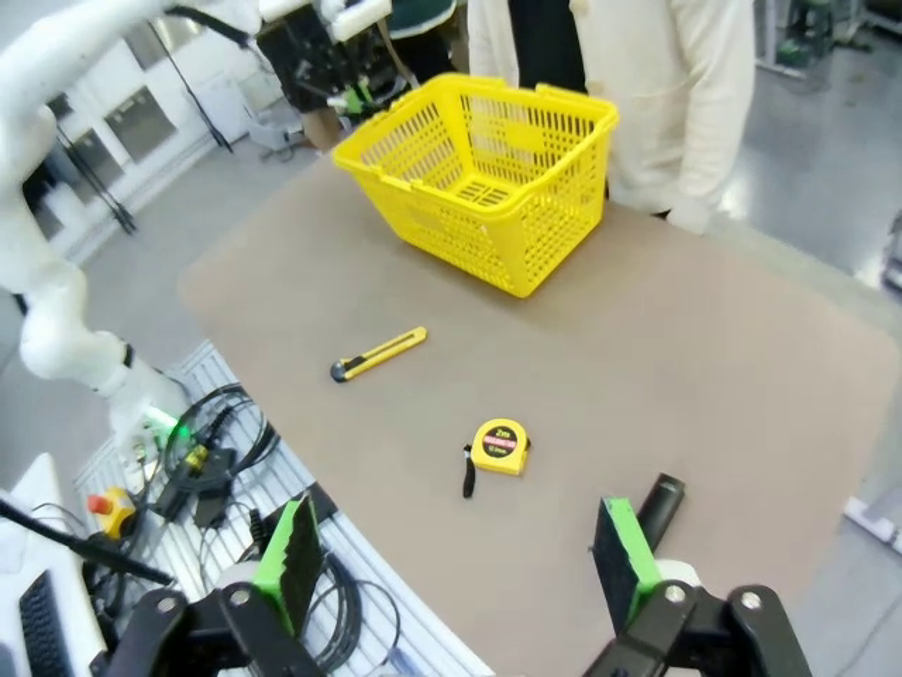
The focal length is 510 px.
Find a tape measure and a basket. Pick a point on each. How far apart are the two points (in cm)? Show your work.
Tape measure: pixel (499, 444), depth ≈ 54.7 cm
Basket: pixel (484, 169), depth ≈ 85.3 cm
Difference across the image ≈ 41.7 cm
Depth difference = 85.3 − 54.7 = 30.6 cm
Total distance = √(difference across the image² + depth difference²) = √(41.7² + 30.6²) = 51.7 cm
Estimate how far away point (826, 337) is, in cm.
51.1
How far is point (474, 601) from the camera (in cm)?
47.2
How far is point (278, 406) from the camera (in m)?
0.703
